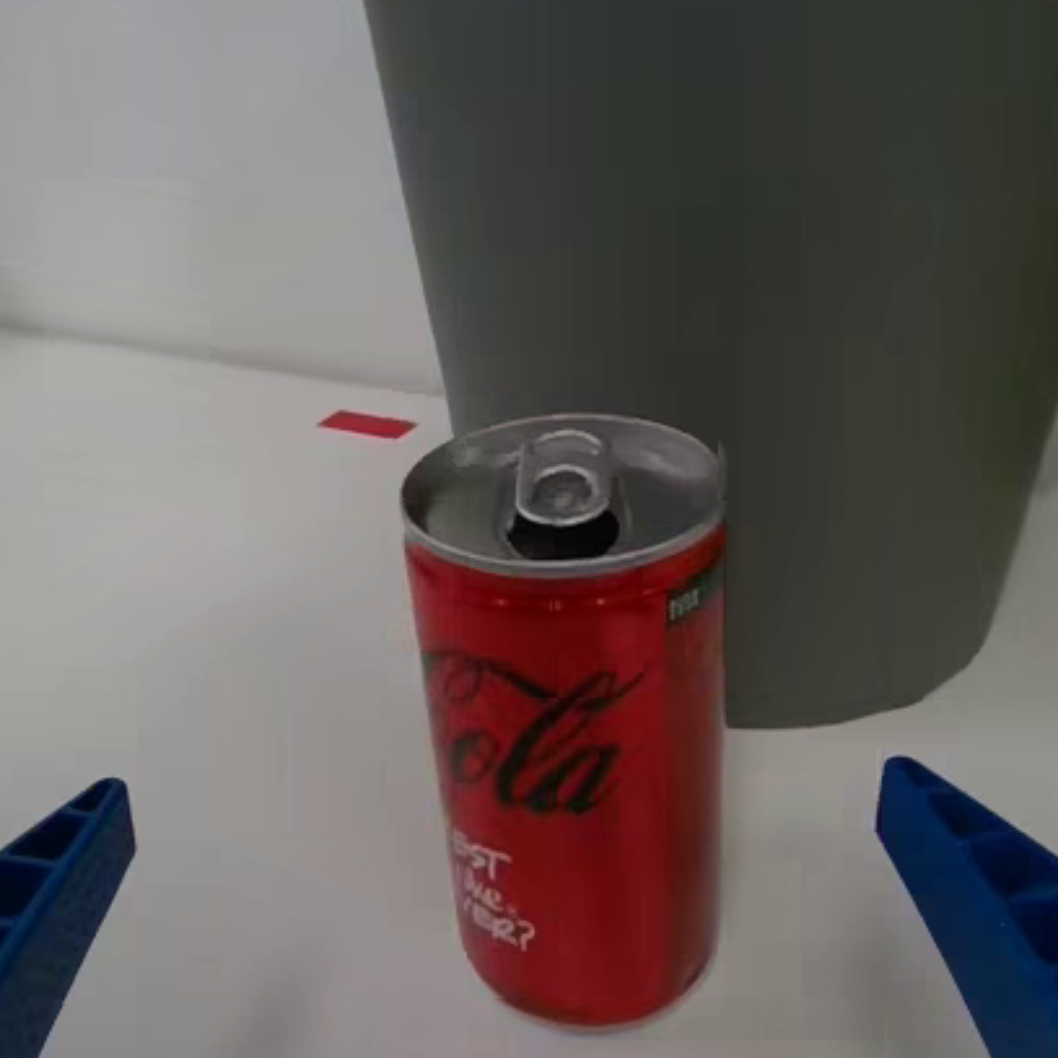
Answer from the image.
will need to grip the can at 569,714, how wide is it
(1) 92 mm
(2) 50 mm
2
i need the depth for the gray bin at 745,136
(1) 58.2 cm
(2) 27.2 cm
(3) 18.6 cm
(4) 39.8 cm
3
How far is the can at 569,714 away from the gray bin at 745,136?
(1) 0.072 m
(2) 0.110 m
2
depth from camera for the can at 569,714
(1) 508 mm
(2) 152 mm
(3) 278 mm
2
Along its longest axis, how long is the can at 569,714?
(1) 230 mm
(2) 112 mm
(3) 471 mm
2
